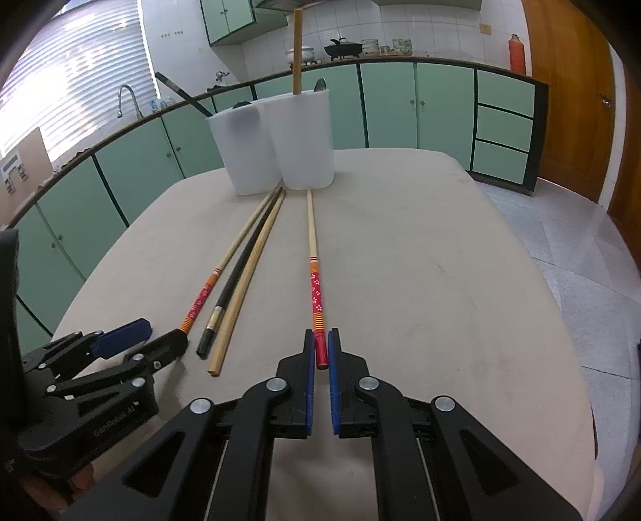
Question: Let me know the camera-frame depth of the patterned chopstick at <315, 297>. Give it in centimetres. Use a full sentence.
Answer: The distance between the lens and the patterned chopstick at <315, 297> is 15.9 cm.

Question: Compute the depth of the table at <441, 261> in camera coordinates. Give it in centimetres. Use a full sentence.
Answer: The table at <441, 261> appears at a camera distance of 17.3 cm.

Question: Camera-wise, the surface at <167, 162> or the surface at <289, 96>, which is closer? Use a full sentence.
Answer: Measured from the camera, the closer of the surface at <167, 162> and the surface at <289, 96> is the surface at <289, 96>.

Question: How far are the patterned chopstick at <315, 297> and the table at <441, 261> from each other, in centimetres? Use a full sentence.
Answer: In the real scene, the patterned chopstick at <315, 297> and the table at <441, 261> are separated by 10.0 cm, point to point.

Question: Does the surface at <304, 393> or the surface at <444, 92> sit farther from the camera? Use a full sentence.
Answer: Looking at the surface at <304, 393> and the surface at <444, 92>, the one further back is the surface at <444, 92>.

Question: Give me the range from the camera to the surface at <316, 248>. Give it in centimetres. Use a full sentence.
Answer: The surface at <316, 248> appears at a camera distance of 20.6 cm.

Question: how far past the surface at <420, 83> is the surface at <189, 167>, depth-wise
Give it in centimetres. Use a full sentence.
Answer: How much farther the surface at <189, 167> is than the surface at <420, 83> from the camera: 31.6 cm.

